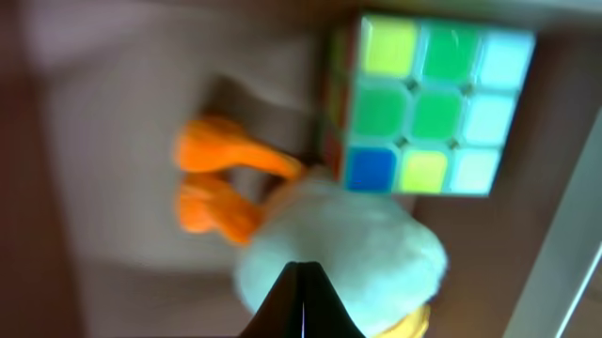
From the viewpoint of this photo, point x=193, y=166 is 12.4 cm away.
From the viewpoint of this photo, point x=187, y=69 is 13.9 cm away.
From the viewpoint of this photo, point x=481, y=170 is 10.5 cm away.
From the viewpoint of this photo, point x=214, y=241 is 17.0 cm away.
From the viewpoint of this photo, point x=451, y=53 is 9.0 cm away.
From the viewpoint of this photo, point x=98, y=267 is 16.8 cm away.
